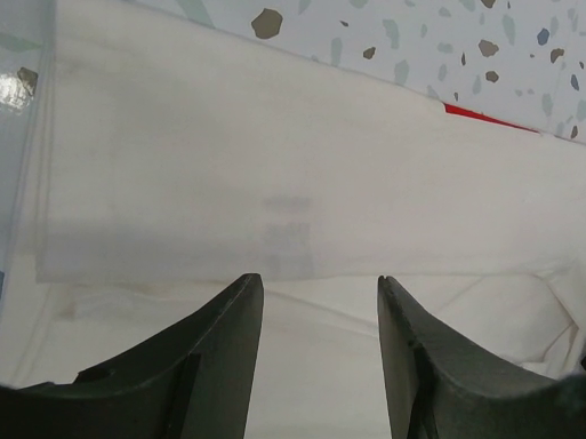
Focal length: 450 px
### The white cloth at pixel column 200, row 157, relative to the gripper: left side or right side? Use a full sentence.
From the hand's current position, the white cloth at pixel column 200, row 157 is to the left.

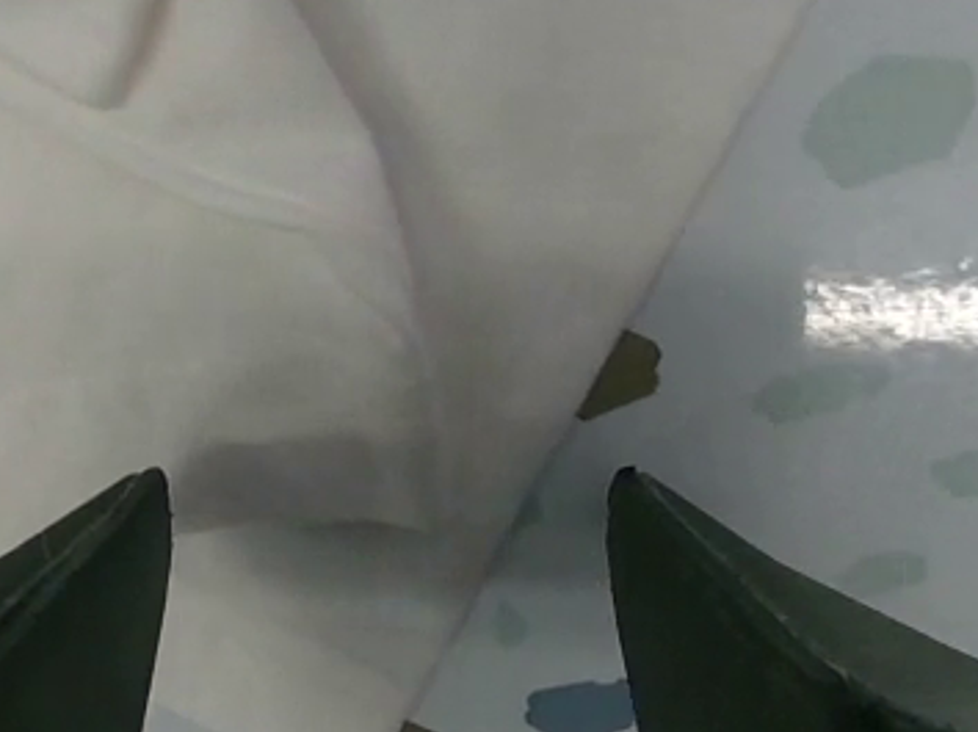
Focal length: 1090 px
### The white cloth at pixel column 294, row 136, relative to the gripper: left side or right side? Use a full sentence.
From the hand's current position, the white cloth at pixel column 294, row 136 is to the left.

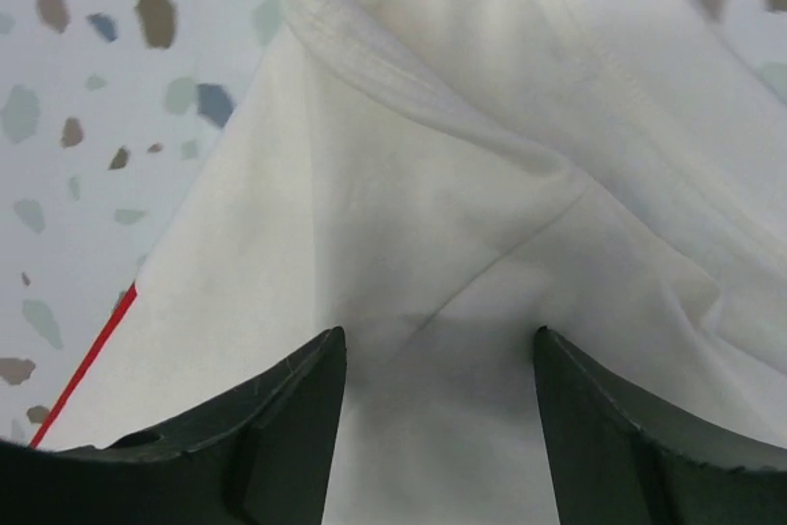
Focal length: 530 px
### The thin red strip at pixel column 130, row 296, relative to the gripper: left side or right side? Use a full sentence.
From the hand's current position, the thin red strip at pixel column 130, row 296 is to the left.

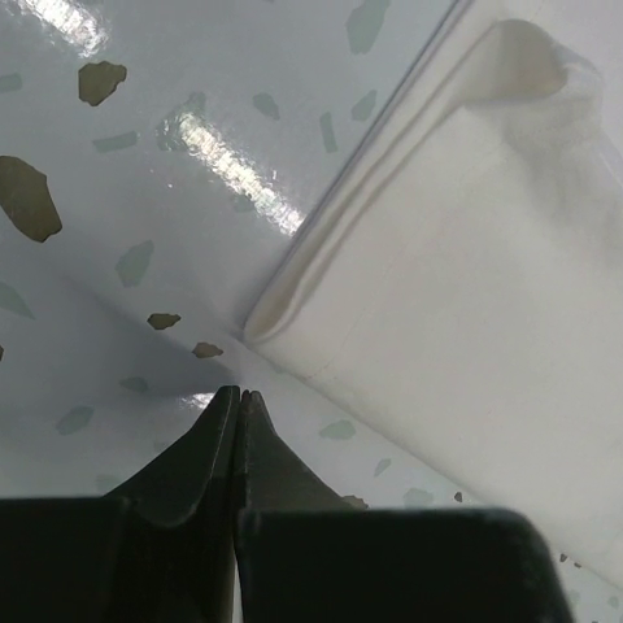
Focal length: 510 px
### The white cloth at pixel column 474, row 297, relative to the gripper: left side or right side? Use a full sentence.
From the hand's current position, the white cloth at pixel column 474, row 297 is to the right.

